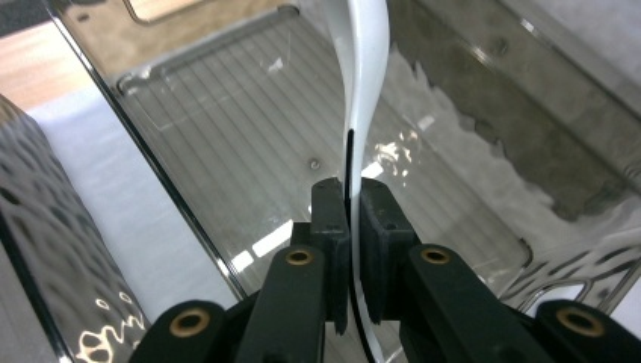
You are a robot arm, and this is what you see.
Tell me the distance from the viewpoint to point [479, 124]. Use cm. Round it. Spell it out.
eighteen centimetres
Tell me the distance from the viewpoint to the white spoon at [363, 89]. Use cm. Round it. Spell it out.
nine centimetres
Tell me the distance from the viewpoint to point [619, 64]. Use cm. Round it. Spell it out.
twenty-seven centimetres
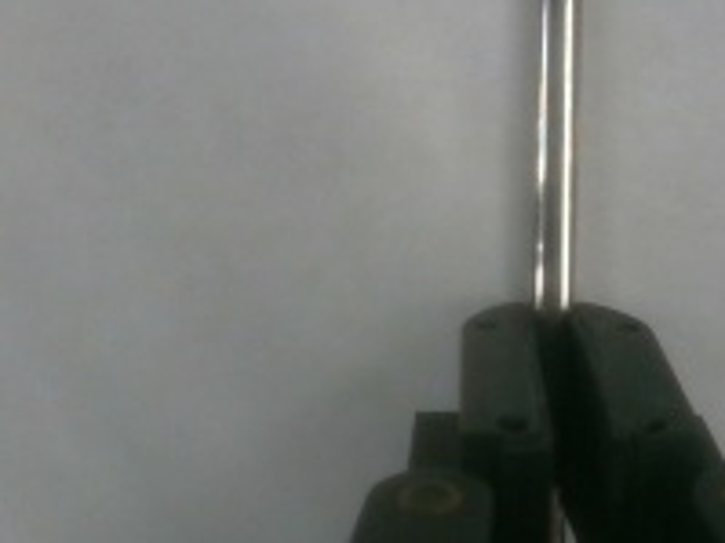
Tell me the distance from the viewpoint to point [264, 278]. Use cm. Round it. Spell it out.
eleven centimetres
Tell me the distance from the viewpoint to point [544, 329]. Use cm. Round it. Spell it out.
ten centimetres
Tell me the distance from the viewpoint to the rod at [555, 96]. Use cm. Round it. Spell it out.
ten centimetres
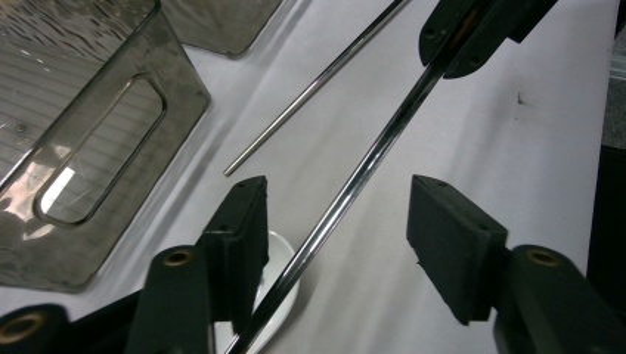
Tell me the distance from the viewpoint to point [420, 168]. Use cm. Round it. Spell it out.
nineteen centimetres
Tell me the distance from the viewpoint to point [71, 95]. Use cm. Round it. Spell it out.
twenty-five centimetres
Tell me the distance from the viewpoint to point [112, 114]. Use cm. Round it. Spell it out.
sixteen centimetres
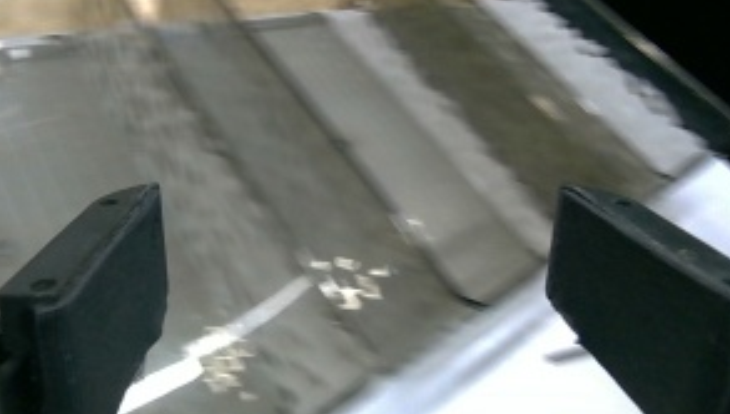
Tell me the distance from the viewpoint to the white table at [484, 402]. Use cm. Round it. Spell it out.
twenty-seven centimetres
Tell me the distance from the viewpoint to point [392, 11]. Use cm. Round it. Spell it out.
thirty-eight centimetres
Tell me the distance from the viewpoint to point [539, 402]. Use cm. Round it. Spell it out.
twenty-nine centimetres
